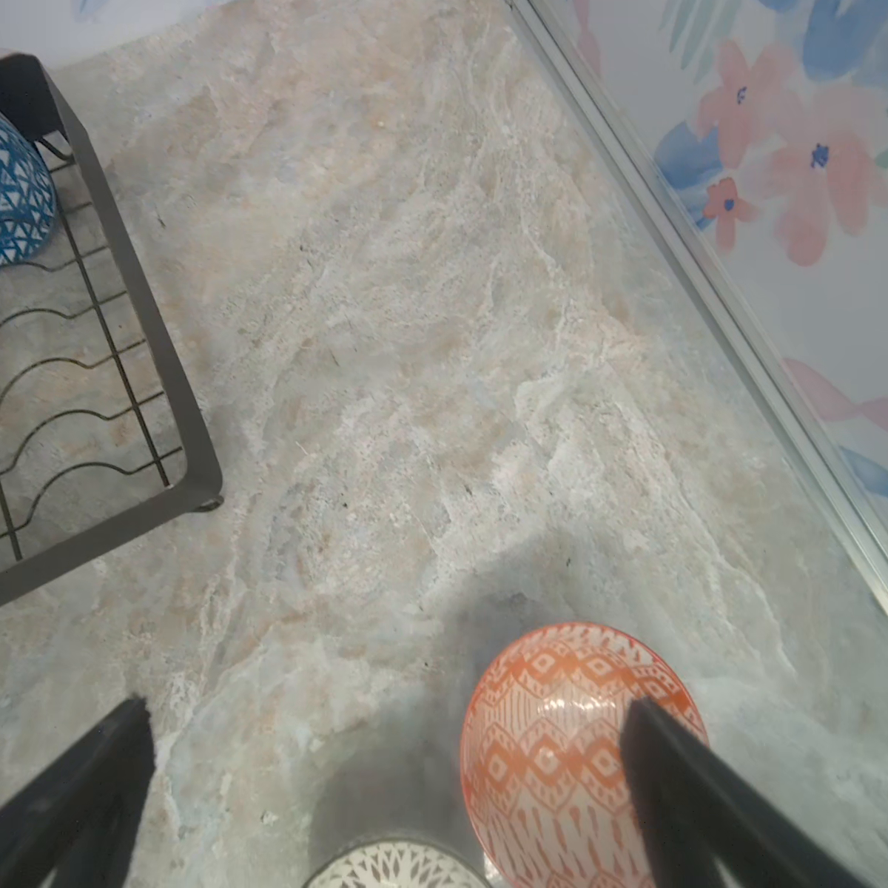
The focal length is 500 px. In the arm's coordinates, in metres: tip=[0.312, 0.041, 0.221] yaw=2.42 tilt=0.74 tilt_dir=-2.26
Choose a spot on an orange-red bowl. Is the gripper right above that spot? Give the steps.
Orange-red bowl: at (553, 761)
Spot straight below the gripper: (391, 638)
Offset right in the picture ≈ 0.086 m
Offset up in the picture ≈ -0.058 m
Picture right, in the arm's axes = (cos(yaw), sin(yaw)) = (cos(2.42), sin(2.42)) = (-0.751, 0.661)
Picture up, in the arm's axes = (-sin(yaw), cos(yaw)) = (-0.661, -0.751)
Move = offset right × picture right + offset up × picture up = 0.086 × (-0.751, 0.661) + (-0.058) × (-0.661, -0.751) = (-0.026, 0.100) m
Goal = tip + move = (0.312, 0.041) + (-0.026, 0.100) = (0.286, 0.141) m
Length of the move = √((-0.026)² + 0.100²) = 0.103 m
Lined up (within 0.02 m)? 0.103 ≥ 0.02, so no
